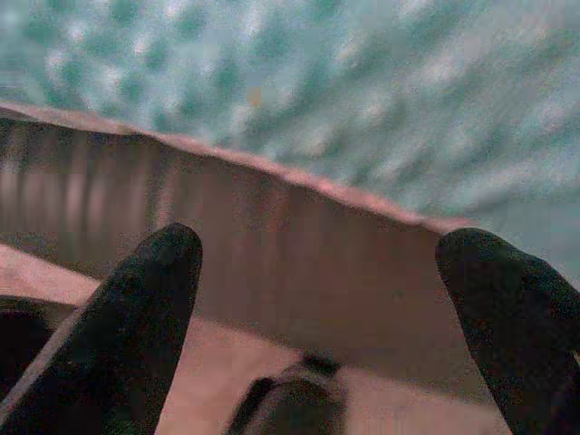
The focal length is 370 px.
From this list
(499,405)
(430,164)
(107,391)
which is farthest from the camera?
(430,164)

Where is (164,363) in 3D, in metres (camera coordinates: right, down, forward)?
(-0.025, 0.030, 0.073)

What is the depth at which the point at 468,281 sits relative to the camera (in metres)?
0.087

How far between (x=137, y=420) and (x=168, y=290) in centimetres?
2.3

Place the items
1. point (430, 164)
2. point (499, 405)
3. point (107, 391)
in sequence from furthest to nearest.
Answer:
point (430, 164) > point (499, 405) > point (107, 391)

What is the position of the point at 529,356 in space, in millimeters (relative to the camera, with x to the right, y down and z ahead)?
(43, 26, 66)

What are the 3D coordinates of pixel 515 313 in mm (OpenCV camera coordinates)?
(43, 19, 70)

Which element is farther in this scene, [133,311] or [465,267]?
[465,267]

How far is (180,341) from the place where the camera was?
85 millimetres

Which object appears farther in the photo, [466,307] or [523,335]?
[466,307]

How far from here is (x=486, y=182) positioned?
10.8 cm

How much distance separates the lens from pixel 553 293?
0.066 m

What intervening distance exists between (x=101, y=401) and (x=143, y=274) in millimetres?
23

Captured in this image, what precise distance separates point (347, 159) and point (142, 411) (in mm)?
89

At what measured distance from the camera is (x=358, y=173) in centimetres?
12.3

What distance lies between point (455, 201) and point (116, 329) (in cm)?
10.2

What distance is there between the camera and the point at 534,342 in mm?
65

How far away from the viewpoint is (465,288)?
89 mm

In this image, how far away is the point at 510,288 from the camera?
7.2 cm

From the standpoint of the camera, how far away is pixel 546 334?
0.062m

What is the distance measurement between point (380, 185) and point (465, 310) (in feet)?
0.162

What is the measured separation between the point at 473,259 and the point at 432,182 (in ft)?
0.117

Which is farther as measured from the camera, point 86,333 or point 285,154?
point 285,154
